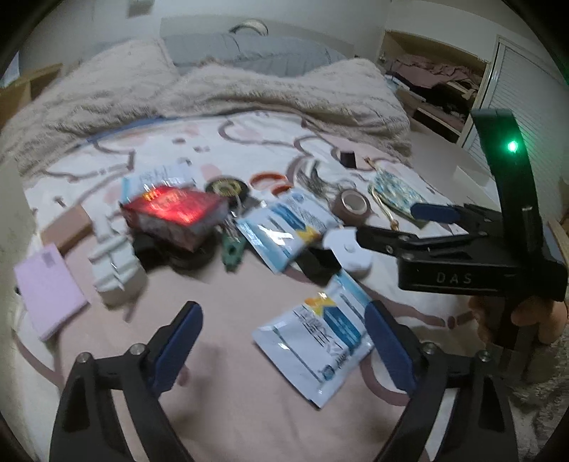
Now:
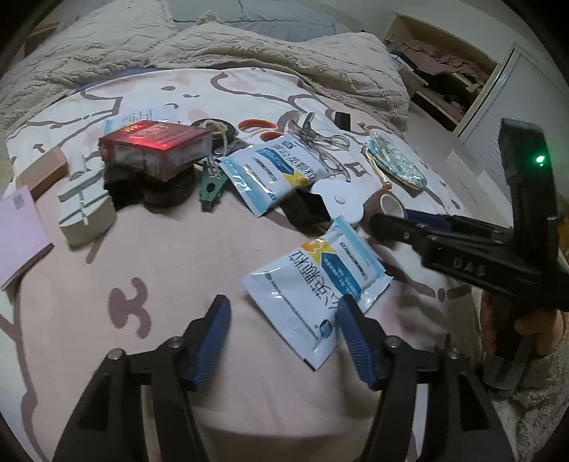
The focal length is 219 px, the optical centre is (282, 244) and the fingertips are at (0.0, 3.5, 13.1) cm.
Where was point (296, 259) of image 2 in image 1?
[300, 314]
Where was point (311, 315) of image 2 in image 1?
[314, 361]
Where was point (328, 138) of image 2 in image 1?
[334, 184]
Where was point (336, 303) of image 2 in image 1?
[337, 350]
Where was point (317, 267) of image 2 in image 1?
[318, 319]
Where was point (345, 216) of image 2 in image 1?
[354, 264]
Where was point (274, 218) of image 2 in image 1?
[291, 274]
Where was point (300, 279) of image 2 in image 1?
[304, 331]
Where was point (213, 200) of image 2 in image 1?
[235, 263]
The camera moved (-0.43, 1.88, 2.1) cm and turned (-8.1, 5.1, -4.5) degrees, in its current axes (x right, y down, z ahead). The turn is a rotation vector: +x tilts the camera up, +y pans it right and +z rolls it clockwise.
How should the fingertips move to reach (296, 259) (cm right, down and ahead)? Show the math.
Match in image 1: (300, 314)
Lens distortion: too large to triangulate
Depth ≈ 13.6 cm
Right of the camera = (x − centre x) × depth ÷ focal length = (296 − 282) × 13.6 ÷ 219 = 0.9 cm
Down from the camera = (y − centre y) × depth ÷ focal length = (259 − 244) × 13.6 ÷ 219 = 0.9 cm
From the fingertips = (right, down, depth) − fingertips = (0.9, 0.9, 13.6) − (0.0, 3.5, 13.1) = (0.9, -2.6, 0.5) cm
Between the fingers? no
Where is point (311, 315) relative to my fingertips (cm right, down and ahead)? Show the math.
Match in image 1: (314, 361)
Lens distortion: too large to triangulate
Depth ≈ 12.5 cm
Right of the camera ≈ 1.7 cm
Down from the camera ≈ 4.2 cm
From the fingertips = (right, down, depth) − fingertips = (1.7, 4.2, 12.5) − (0.0, 3.5, 13.1) = (1.7, 0.7, -0.6) cm
Between the fingers? yes
